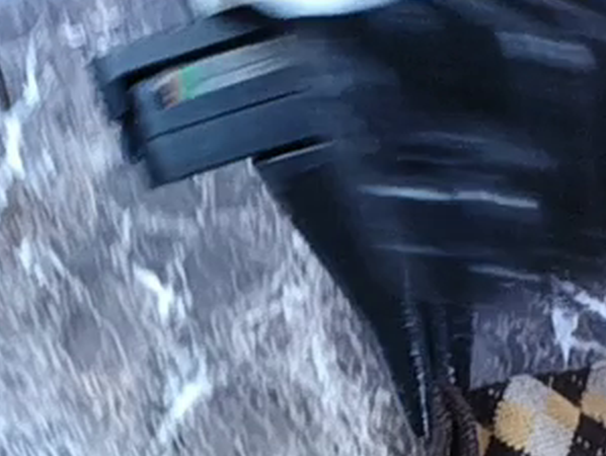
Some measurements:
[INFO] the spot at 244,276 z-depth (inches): 9.7
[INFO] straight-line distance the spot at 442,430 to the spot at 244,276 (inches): 4.4
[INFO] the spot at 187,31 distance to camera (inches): 4.8
